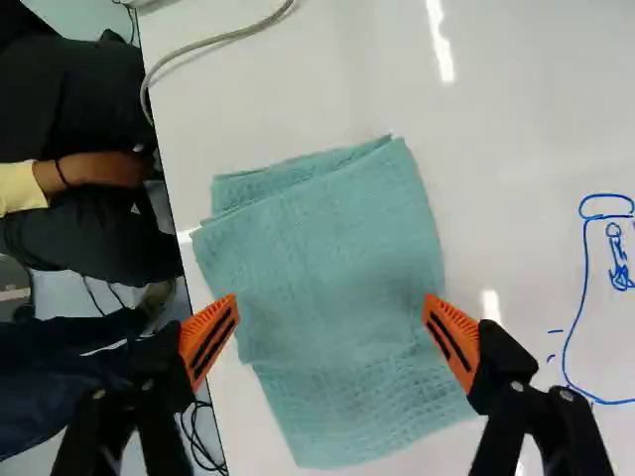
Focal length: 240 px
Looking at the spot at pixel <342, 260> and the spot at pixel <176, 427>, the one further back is the spot at pixel <342, 260>.
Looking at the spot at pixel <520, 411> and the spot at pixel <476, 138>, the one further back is the spot at pixel <476, 138>.
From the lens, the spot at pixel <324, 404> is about 19.1cm away.
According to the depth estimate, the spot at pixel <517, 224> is 18.4cm from the camera.
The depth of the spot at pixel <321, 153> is 19.7cm.
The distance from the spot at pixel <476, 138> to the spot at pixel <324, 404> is 24.3cm.
